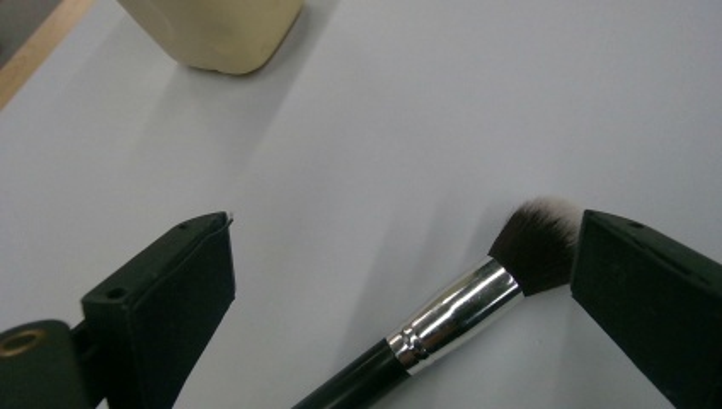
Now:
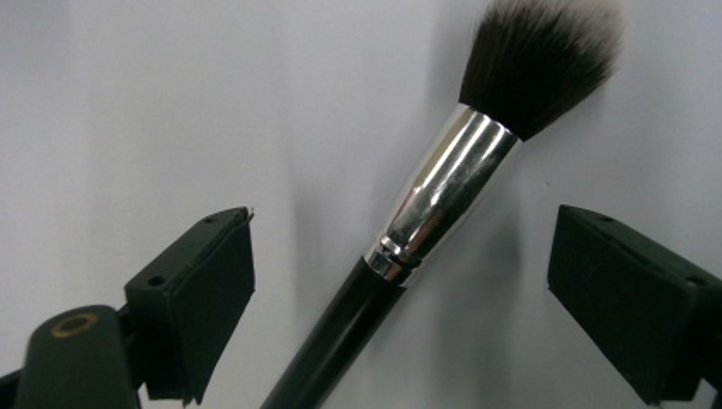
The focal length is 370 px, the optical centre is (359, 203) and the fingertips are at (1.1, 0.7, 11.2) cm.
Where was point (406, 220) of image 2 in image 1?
[427, 320]
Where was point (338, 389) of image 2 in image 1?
out of view
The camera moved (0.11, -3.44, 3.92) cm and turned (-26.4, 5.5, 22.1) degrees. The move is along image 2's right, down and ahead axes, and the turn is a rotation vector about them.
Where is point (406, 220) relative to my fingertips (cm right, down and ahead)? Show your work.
Same point in image 1: (427, 320)
Lens distortion: small
Corrected for the turn = (427, 320) rotated by (26.4, -5.5, -22.1) degrees = (395, 123)
Parallax in y = 123 - 220 = -97 px
Pixels from centre = 123 - 203 = -80 px
Depth = (focal length * move down - pixels from centre * move ahead) / parallax = (370 * (-3.44) - (-80) * 3.92) / (-97) = (-1272.8 - (-313.6)) / (-97) = -959.2 / (-97) = 9.9 cm
Right of the camera = (x - centre x) * depth / focal length = (406 - 359) * 9.9 / 370 = 1.3 cm
Down from the camera = (y - centre y) * depth / focal length = (220 - 203) * 9.9 / 370 = 0.5 cm
From the fingertips = (right, down, depth) - fingertips = (1.3, 0.5, 9.9) - (1.1, 0.7, 11.2) = (0.2, -0.2, -1.3) cm
Is that point where the fingertips would close? yes
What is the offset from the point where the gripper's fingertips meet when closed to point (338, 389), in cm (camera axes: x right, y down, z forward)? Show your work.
Same point in image 1: out of view, so can't triangulate
Depth ~ 13.0 cm
Right of the camera = (x - centre x) * depth / focal length = (338 - 359) * 13.0 / 370 = -0.7 cm
Down from the camera = (y - centre y) * depth / focal length = (389 - 203) * 13.0 / 370 = 6.5 cm
From the fingertips = (right, down, depth) - fingertips = (-0.7, 6.5, 13.0) - (1.1, 0.7, 11.2) = (-1.8, 5.8, 1.8) cm
Is that point where the fingertips would close? no
